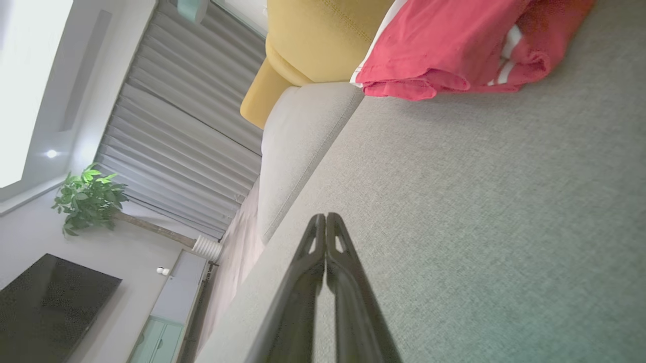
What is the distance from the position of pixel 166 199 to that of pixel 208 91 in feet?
5.985

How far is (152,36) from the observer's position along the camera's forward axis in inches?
120.50

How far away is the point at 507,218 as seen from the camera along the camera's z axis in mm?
143

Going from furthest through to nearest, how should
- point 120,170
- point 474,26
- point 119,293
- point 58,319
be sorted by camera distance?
1. point 120,170
2. point 119,293
3. point 58,319
4. point 474,26

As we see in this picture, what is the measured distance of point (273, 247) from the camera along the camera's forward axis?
0.438 m

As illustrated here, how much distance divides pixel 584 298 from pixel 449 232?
74 millimetres

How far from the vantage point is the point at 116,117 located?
333.4 centimetres

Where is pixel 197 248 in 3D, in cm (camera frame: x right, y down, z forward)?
(-171.9, 64.5, 338.8)

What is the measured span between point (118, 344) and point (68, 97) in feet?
9.507

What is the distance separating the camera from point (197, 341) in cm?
234.4

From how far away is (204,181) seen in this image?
12.954 ft

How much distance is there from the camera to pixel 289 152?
2.606ft

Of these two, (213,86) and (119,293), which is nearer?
(119,293)

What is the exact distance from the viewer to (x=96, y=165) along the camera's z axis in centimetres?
352.1

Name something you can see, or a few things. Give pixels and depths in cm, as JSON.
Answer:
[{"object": "garment", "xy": [454, 46], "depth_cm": 15.4}, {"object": "plant", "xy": [91, 201], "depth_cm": 299.3}, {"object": "dark screen", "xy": [46, 302], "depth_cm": 205.4}]

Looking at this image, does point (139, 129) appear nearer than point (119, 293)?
No

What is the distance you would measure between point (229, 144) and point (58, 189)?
7.681 ft

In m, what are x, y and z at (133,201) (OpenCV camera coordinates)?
(-2.930, 0.009, 3.782)
